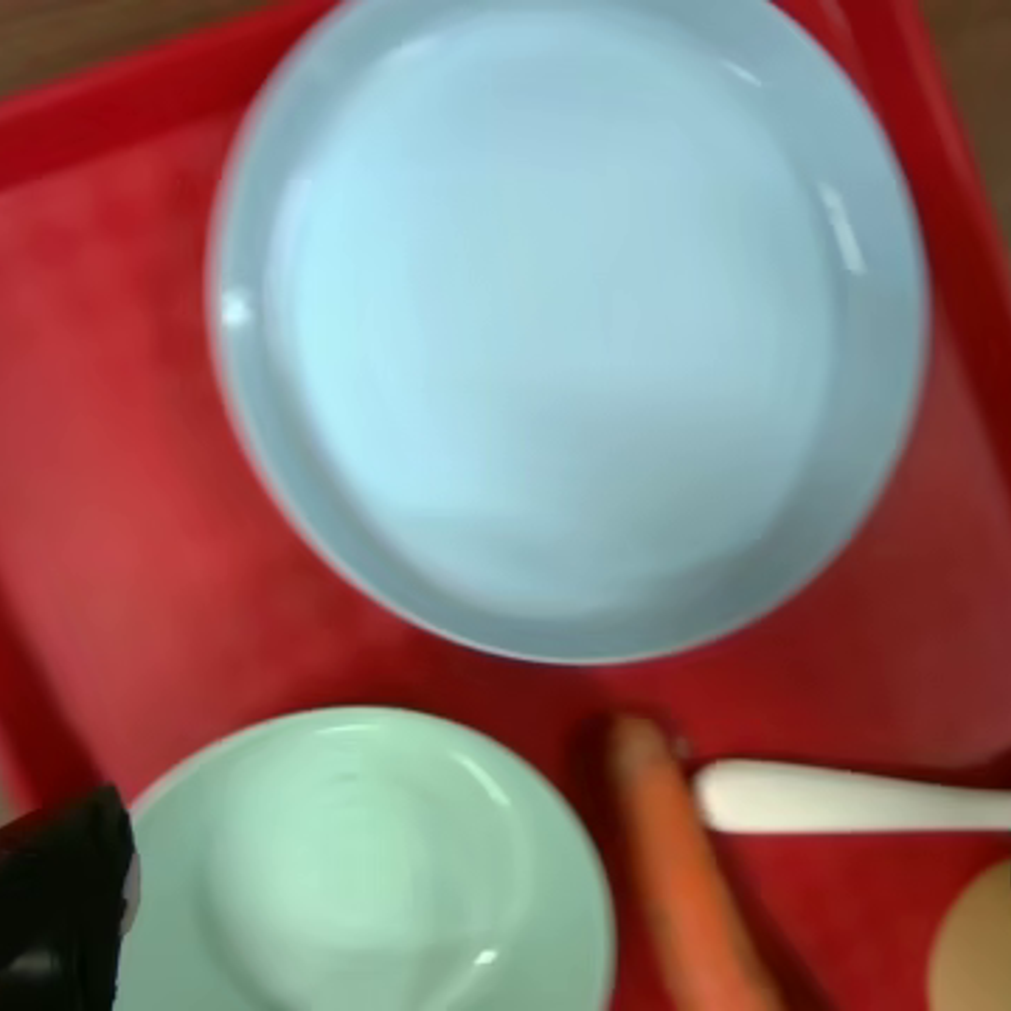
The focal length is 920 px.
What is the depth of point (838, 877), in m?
0.28
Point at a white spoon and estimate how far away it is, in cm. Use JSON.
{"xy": [759, 796], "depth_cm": 26.0}
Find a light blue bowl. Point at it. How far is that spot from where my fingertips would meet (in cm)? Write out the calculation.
Where the fingertips would meet: pixel (574, 830), depth ≈ 9.5 cm
Light blue bowl: pixel (565, 282), depth ≈ 25.1 cm
Forward = object depth − fingertip depth = 25.1 − 9.5 = 15.6 cm
Right of the fingertips ≈ -0.4 cm
Down from the fingertips ≈ -9.6 cm
Distance = √(forward² + right² + down²) = √(15.6² + (-0.4)² + (-9.6)²) = 18.3 cm
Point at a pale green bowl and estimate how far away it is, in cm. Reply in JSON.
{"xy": [372, 860], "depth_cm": 24.9}
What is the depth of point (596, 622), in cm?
24.8
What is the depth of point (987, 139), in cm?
27.7
